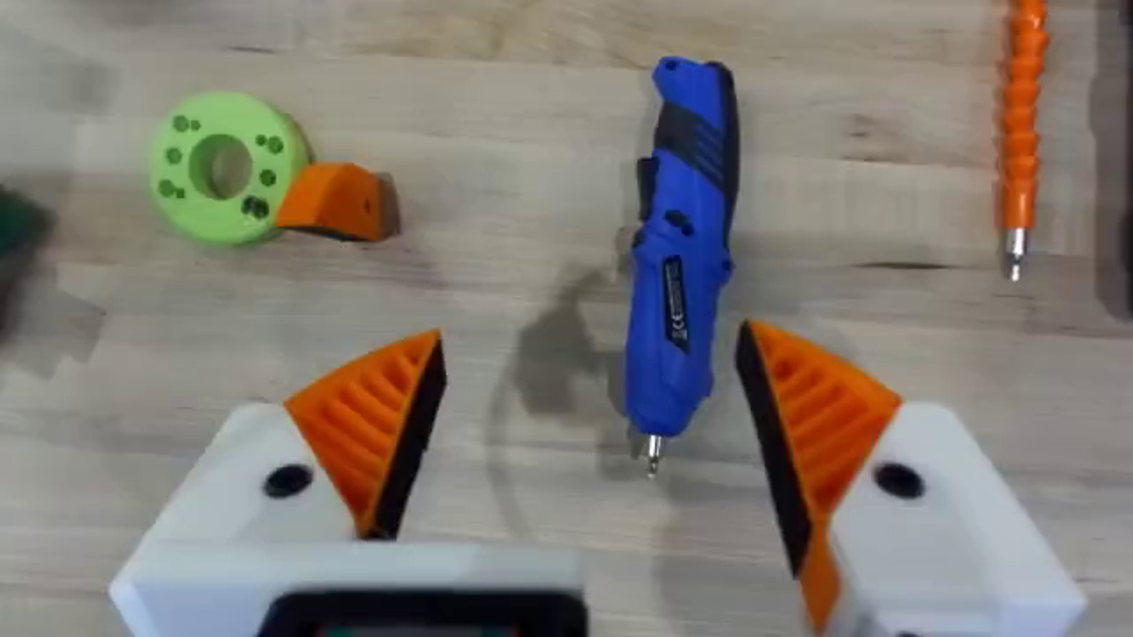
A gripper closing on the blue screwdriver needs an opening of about 2.0 in.
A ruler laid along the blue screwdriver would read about 7.9 in.
